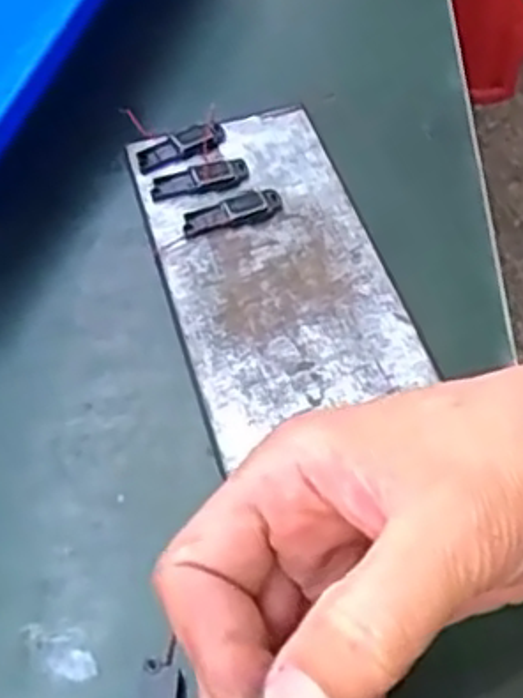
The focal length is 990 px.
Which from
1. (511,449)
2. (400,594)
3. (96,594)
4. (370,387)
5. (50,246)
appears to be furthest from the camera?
(50,246)

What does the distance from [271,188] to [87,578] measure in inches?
6.62

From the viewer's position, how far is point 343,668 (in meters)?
0.21

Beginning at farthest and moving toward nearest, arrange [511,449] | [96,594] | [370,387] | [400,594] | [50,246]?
[50,246]
[370,387]
[96,594]
[511,449]
[400,594]

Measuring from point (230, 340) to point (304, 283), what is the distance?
0.121 ft

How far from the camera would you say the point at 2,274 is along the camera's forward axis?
0.39m

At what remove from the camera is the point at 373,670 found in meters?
0.20

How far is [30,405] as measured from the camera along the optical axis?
347mm

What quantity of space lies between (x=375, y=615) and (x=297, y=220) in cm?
20.8

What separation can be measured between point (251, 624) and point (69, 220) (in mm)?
222

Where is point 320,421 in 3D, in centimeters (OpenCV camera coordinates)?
(1.5, 1.8, 24.6)

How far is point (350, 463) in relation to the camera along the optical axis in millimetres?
234

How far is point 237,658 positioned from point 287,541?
29mm

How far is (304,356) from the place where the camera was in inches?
13.68

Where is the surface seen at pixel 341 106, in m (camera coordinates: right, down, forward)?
(0.036, -0.107, 0.430)

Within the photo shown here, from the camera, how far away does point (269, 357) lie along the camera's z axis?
347 mm

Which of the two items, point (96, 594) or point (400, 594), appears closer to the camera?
point (400, 594)

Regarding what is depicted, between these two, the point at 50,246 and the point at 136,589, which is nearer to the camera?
the point at 136,589

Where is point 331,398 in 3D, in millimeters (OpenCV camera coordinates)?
(24, 16, 339)

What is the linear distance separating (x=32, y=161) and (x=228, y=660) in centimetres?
25.4

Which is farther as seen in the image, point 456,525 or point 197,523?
point 197,523

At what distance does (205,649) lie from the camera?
220 millimetres

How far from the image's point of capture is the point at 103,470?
13.10 inches
